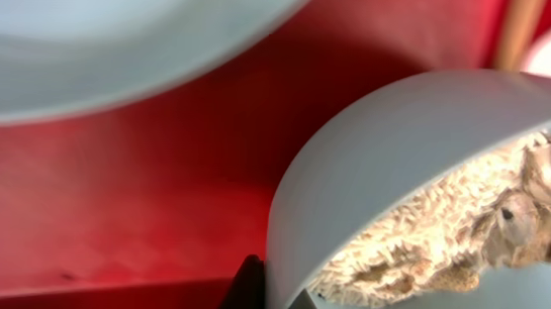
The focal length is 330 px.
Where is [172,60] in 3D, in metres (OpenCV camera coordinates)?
(-0.027, -0.025, 0.085)

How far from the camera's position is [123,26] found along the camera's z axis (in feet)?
0.254

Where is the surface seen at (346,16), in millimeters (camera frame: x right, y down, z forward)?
(20, -39, 94)

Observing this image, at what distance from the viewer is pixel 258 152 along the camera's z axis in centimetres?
10.7

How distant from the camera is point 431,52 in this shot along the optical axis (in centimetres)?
10.6

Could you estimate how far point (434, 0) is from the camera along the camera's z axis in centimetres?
9.8

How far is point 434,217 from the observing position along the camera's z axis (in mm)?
101

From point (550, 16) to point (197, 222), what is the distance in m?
0.134

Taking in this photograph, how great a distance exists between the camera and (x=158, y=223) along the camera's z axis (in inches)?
4.29

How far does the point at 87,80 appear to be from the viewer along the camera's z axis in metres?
0.082

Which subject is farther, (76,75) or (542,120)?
(76,75)

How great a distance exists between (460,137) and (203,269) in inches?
3.77

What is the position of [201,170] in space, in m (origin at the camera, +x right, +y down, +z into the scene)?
(-0.024, 0.005, 0.105)

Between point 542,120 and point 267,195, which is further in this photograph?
point 267,195

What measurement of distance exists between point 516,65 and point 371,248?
0.080 m

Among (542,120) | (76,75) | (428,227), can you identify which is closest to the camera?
(542,120)

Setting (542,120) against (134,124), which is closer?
(542,120)

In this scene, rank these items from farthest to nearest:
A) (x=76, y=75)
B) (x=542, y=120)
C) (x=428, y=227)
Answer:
1. (x=428, y=227)
2. (x=76, y=75)
3. (x=542, y=120)

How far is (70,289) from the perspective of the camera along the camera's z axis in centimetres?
11.0

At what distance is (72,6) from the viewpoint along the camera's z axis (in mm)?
72

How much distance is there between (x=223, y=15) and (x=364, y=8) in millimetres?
41

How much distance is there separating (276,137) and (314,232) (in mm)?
44

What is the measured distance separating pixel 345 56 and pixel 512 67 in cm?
6.1
